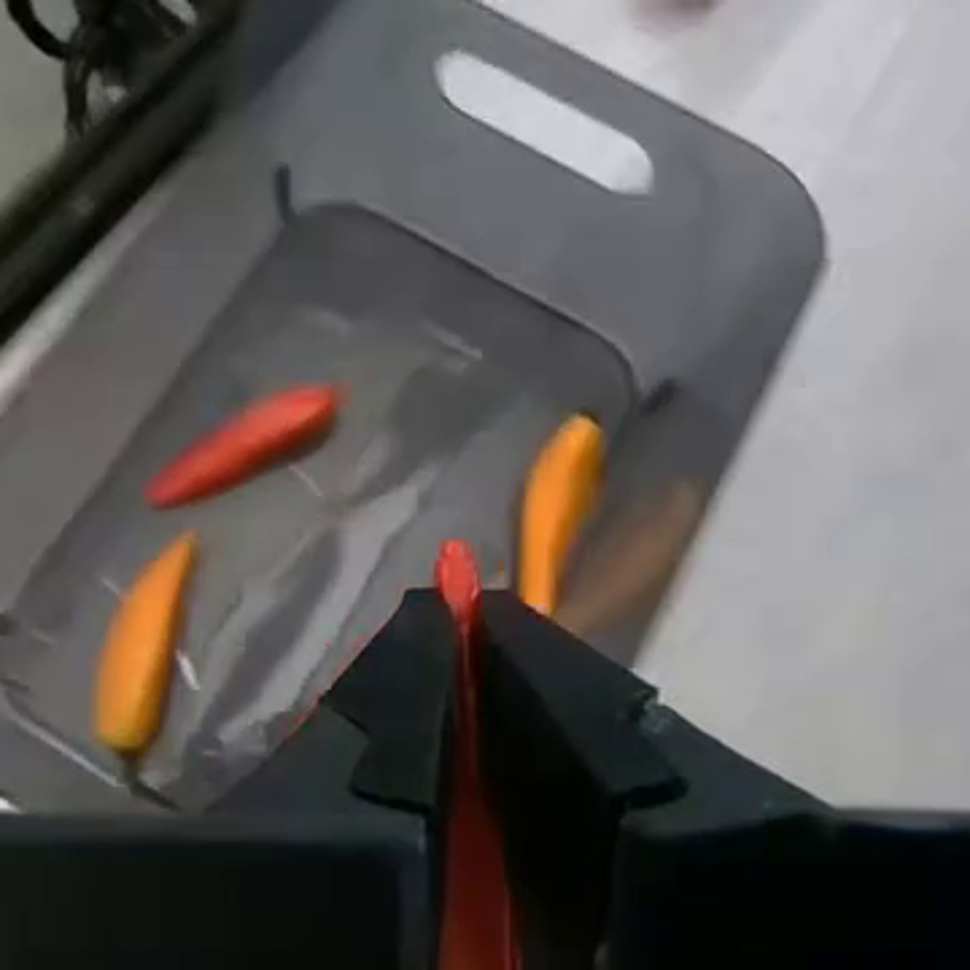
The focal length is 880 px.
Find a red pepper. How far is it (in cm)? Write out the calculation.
Location: (286, 418)
Opposite edges: (146, 497), (335, 394)
Span in pixels = √((335 - 146)² + (497 - 394)²) = 215 px
Actual span ≈ 5.8 cm
Distance = focal length × actual span / span in pixels = 880 × 5.8 / 215 = 23.7 cm
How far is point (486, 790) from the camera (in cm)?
9.4
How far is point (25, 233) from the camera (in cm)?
24.0
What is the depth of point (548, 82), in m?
0.196
